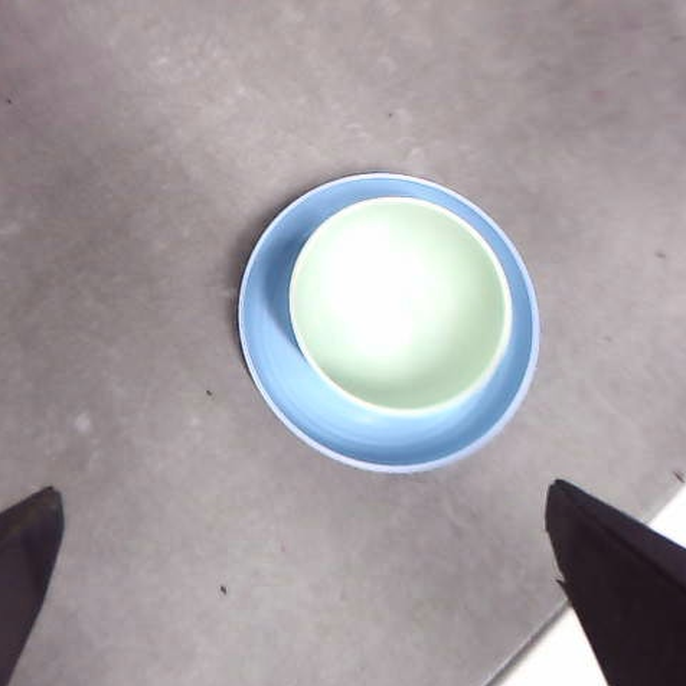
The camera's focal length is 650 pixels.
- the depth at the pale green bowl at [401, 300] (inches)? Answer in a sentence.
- Seen from the camera, the pale green bowl at [401, 300] lies at a depth of 18 inches.
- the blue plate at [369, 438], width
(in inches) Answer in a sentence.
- From the image, the width of the blue plate at [369, 438] is estimated at 8 inches.
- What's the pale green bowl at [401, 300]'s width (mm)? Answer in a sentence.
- Measured across, the pale green bowl at [401, 300] comes to 136 millimetres.
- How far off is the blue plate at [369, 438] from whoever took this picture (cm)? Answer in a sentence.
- The distance between the lens and the blue plate at [369, 438] is 43 centimetres.
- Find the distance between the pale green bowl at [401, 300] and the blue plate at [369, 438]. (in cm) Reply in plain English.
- Straight-line distance, the pale green bowl at [401, 300] to the blue plate at [369, 438]: 10 centimetres.
